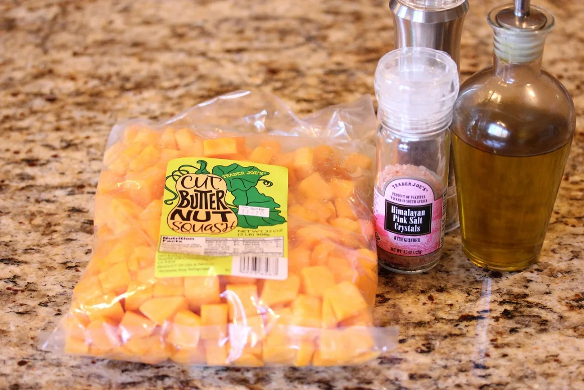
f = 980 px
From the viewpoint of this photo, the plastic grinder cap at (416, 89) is 55.9 centimetres away.
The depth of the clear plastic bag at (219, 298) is 56.7 centimetres.
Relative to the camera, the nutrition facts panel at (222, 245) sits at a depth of 58.3 centimetres.
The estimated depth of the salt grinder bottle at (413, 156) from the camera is 60.3 centimetres.
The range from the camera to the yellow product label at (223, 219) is 60.1 centimetres.
